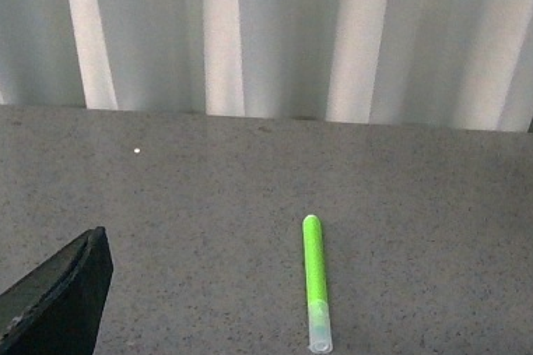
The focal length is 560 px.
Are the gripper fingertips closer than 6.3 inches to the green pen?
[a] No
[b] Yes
[a] No

